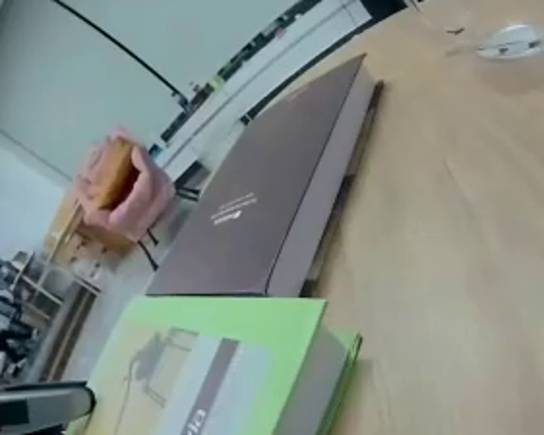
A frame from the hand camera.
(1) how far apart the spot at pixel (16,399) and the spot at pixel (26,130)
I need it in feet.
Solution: 14.1 feet
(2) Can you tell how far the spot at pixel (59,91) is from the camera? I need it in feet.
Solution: 9.5 feet
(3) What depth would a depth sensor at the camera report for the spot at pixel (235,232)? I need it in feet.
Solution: 0.6 feet
